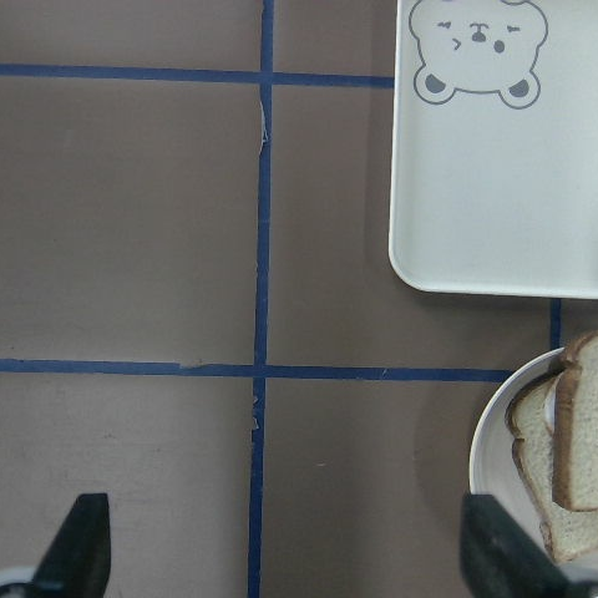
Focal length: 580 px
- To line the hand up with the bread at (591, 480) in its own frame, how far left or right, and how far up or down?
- right by 10.3 inches, down by 4.3 inches
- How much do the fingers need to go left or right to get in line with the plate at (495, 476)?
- right by 7.8 inches
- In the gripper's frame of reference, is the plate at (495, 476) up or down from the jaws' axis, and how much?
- down by 4.6 inches
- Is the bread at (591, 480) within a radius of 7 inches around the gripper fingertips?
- no
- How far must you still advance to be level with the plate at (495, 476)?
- ~11.7 inches
